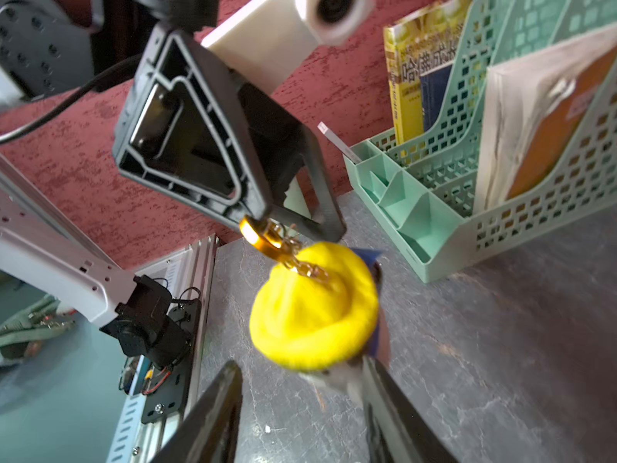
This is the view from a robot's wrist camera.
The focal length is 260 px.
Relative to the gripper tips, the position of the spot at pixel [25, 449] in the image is lower.
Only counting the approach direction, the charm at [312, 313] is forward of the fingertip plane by 1.5 cm.
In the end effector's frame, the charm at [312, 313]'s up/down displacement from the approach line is 1.4 cm up.
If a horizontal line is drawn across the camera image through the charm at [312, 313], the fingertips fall below it.
